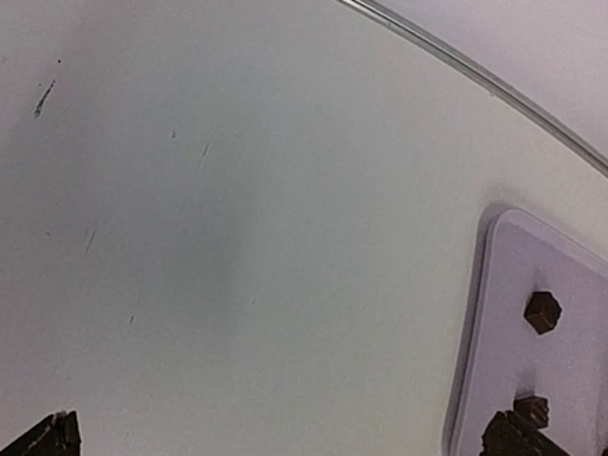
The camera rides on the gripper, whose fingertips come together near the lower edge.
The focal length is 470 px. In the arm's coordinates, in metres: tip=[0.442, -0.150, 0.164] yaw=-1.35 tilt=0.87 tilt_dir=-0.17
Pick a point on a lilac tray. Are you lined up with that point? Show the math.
Lilac tray: at (596, 367)
Going straight down, the gripper lands at: (159, 401)
Error right in the image ≈ 0.372 m
Error up in the image ≈ -0.003 m
Image right, in the arm's axes = (cos(yaw), sin(yaw)) = (cos(-1.35), sin(-1.35)) = (0.219, -0.976)
Image up, in the arm's axes = (-sin(yaw), cos(yaw)) = (0.976, 0.219)
Move = error right * image right + error up * image up = 0.372 * (0.219, -0.976) + (-0.003) * (0.976, 0.219) = (0.079, -0.364) m
Goal = tip + move = (0.442, -0.150) + (0.079, -0.364) = (0.521, -0.514) m
Distance to move = sqrt(0.079^2 + (-0.364)^2) = 0.372 m
Lined up (within 0.02 m)? 0.372 >= 0.02, so no
